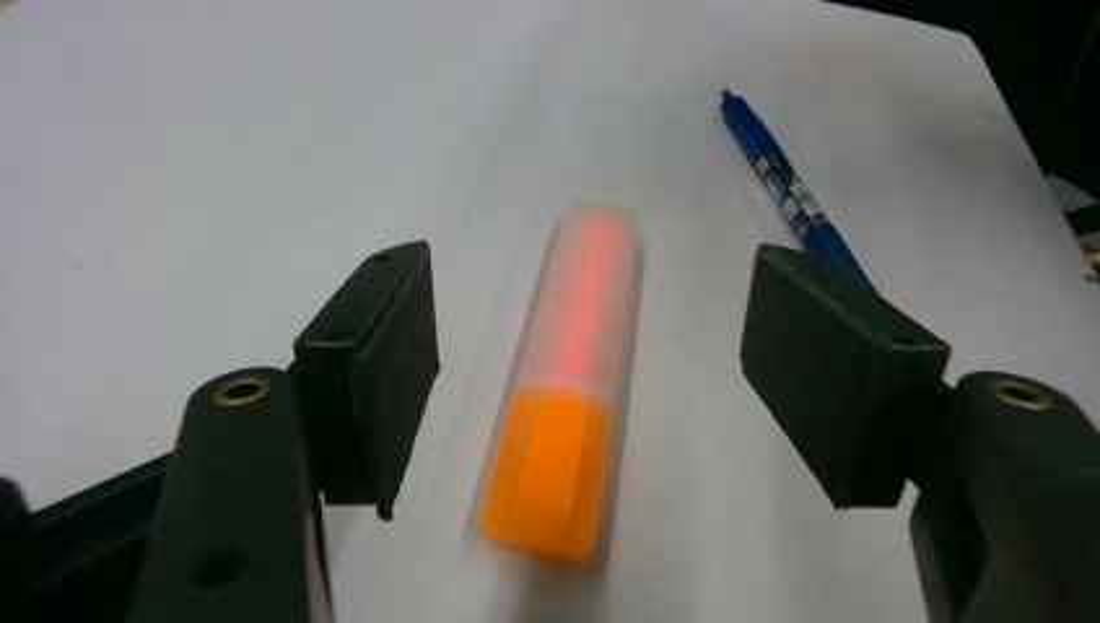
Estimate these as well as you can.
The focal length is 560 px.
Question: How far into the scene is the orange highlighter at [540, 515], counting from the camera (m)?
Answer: Estimated at 0.124 m.

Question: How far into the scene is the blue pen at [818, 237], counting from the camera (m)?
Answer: Estimated at 0.198 m.

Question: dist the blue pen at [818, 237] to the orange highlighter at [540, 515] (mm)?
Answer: It comes to 141 mm.

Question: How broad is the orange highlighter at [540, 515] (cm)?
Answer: Somewhere near 2.6 cm.

